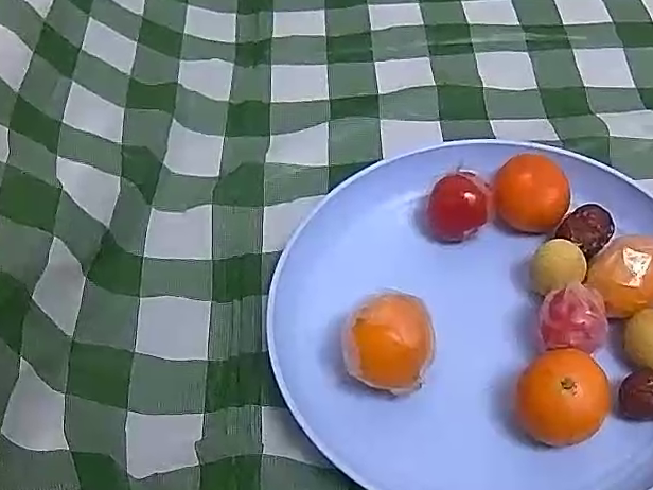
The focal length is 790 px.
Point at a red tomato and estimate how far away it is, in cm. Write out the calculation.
Location: (455, 211)
Edge pixels: (457, 171), (457, 241)
Size in pixels = 241 - 171 = 70 px
Physical size ≈ 3.2 cm
Distance from the camera = focal length × physical size / size in pixels = 790 × 3.2 / 70 = 36.1 cm
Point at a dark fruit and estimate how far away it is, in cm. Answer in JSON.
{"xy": [585, 226], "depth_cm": 34.2}
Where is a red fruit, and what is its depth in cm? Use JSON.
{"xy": [574, 312], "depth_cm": 30.4}
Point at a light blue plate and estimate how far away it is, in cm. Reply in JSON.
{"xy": [443, 451], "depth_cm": 30.7}
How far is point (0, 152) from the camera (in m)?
0.312
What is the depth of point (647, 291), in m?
0.314
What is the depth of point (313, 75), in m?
0.448
